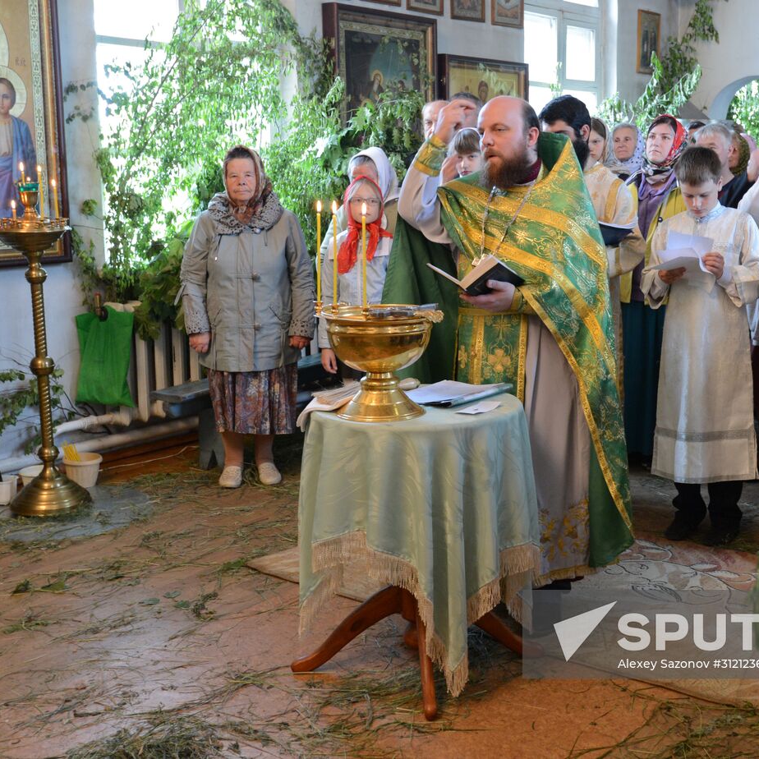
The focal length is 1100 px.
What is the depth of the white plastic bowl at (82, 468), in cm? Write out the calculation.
Edge pixels: (62, 467), (100, 467)
True size ≈ 20.1 cm
Apparent size = 100 - 62 = 38 px
Depth = focal length · true size / apparent size = 1100 · 20.1 / 38 = 581.8 cm
